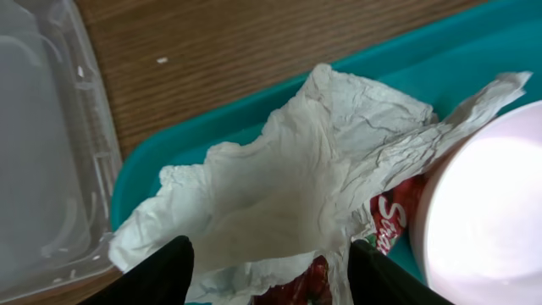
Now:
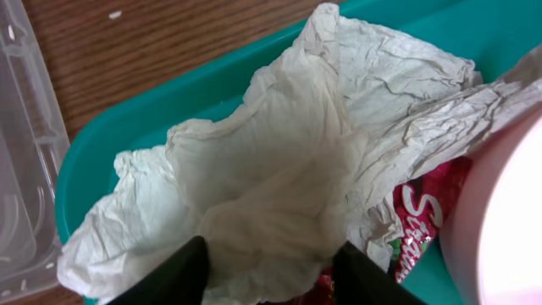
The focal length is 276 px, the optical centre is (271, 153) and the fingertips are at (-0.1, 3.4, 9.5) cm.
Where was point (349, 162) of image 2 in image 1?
[337, 178]
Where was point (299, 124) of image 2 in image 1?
[301, 151]
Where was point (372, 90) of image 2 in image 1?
[357, 124]
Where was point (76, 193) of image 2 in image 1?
[128, 194]
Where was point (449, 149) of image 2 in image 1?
[408, 169]
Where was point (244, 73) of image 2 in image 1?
[262, 109]
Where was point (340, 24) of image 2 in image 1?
[332, 78]
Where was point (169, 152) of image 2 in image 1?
[206, 166]
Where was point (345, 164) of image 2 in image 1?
[335, 180]
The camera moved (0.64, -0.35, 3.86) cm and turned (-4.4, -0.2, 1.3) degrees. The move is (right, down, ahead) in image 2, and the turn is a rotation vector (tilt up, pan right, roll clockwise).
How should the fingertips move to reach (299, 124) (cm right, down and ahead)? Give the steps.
Match in image 1: (301, 151)
Lens distortion: small
Without the rotation = (301, 151) rotated by (4.4, 0.2, -1.3) degrees = (302, 129)
Disparity in y = 129 - 124 = 5 px, too small to triangulate
Depth: about 9.0 cm
Right of the camera = (x - centre x) * depth / focal length = (299 - 271) * 9.0 / 276 = 0.9 cm
Down from the camera = (y - centre y) * depth / focal length = (124 - 153) * 9.0 / 276 = -0.9 cm
Offset = (right, down, depth) - fingertips = (0.9, -0.9, 9.0) - (-0.1, 3.4, 9.5) = (1.0, -4.3, -0.5) cm
Between the fingers? no
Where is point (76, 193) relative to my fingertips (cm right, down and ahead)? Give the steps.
Match in image 1: (128, 194)
Lens distortion: small
Without the rotation = (128, 194) rotated by (4.4, 0.2, -1.3) degrees = (131, 176)
Disparity in x = 131 - 76 = 55 px
Pixels from centre = 131 - 271 = -140 px
Depth = (focal length * move right - pixels from centre * move ahead) / disparity = (276 * 0.64 - (-140) * 3.86) / 55 = (176.64 - (-540.4)) / 55 = 717.04 / 55 = 13.0 cm
Right of the camera = (x - centre x) * depth / focal length = (76 - 271) * 13.0 / 276 = -9.2 cm
Down from the camera = (y - centre y) * depth / focal length = (193 - 153) * 13.0 / 276 = 1.9 cm
Offset = (right, down, depth) - fingertips = (-9.2, 1.9, 13.0) - (-0.1, 3.4, 9.5) = (-9.1, -1.5, 3.5) cm
Between the fingers? no
